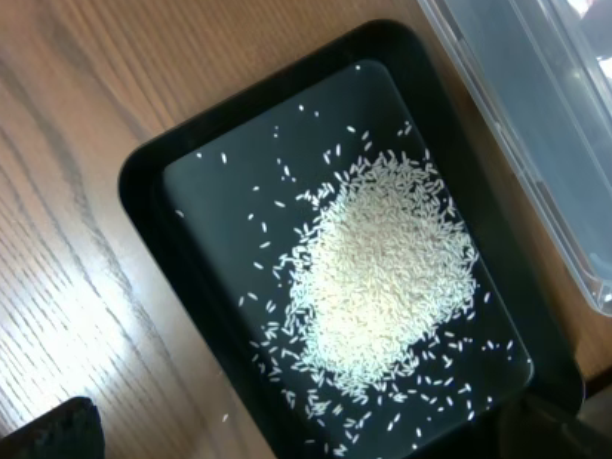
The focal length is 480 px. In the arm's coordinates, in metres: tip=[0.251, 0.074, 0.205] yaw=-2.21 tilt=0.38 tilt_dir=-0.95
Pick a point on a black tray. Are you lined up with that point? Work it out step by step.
Black tray: at (365, 82)
Going straight down, the gripper lands at: (255, 270)
Offset right in the image ≈ 0.068 m
Offset up in the image ≈ 0.119 m
Image right, in the arm's axes = (cos(yaw), sin(yaw)) = (cos(-2.21), sin(-2.21)) = (-0.597, -0.803)
Image up, in the arm's axes = (-sin(yaw), cos(yaw)) = (0.803, -0.597)
Move = offset right · image right + offset up · image up = 0.068 · (-0.597, -0.803) + 0.119 · (0.803, -0.597) = (0.055, -0.126) m
Target = tip + move = (0.251, 0.074) + (0.055, -0.126) = (0.306, -0.052) m
Length of the move = √(0.055² + (-0.126)²) = 0.137 m
Lined up (within 0.02 m)? 0.137 ≥ 0.02, so no
